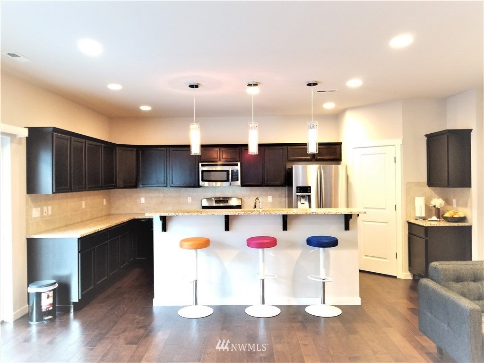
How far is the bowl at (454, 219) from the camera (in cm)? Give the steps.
Edge pixels: (442, 218), (466, 218)
Actual size ≈ 33.5 cm
Size in the image = 466 - 442 = 24 px
Focal length ≈ 360 px
Depth = focal length · actual size / size in the image = 360 · 33.5 / 24 = 502.5 cm
